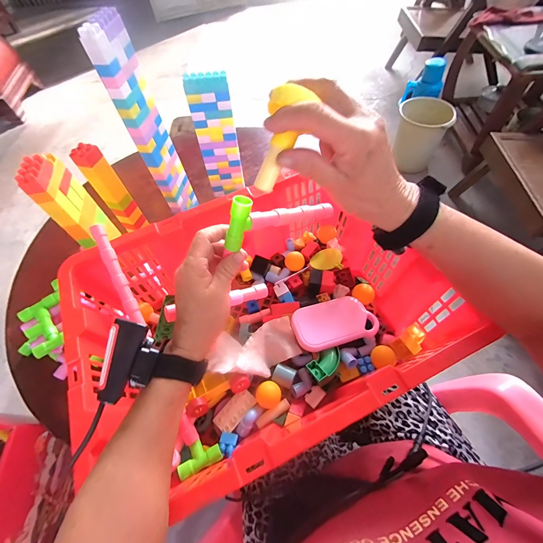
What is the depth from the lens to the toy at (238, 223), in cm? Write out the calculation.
Edges: (245, 195), (234, 252)
Physical span parallel to the image plane ≈ 5.8 cm
Span in pixels = sqrt((245 - 234)^2 + (252 - 195)^2) = 58 px
Focal length ≈ 290 px
Distance = focal length * physical span / span in pixels = 290 * 5.8 / 58 = 29.0 cm
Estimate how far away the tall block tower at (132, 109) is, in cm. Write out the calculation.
Edges: (93, 14), (178, 212)
Physical span parallel to the image plane ≈ 37.8 cm
Span in pixels = sqrt((178 - 93)^2 + (212 - 14)^2) = 215 px
Distance = focal length * physical span / span in pixels = 290 * 37.8 / 215 = 51.0 cm
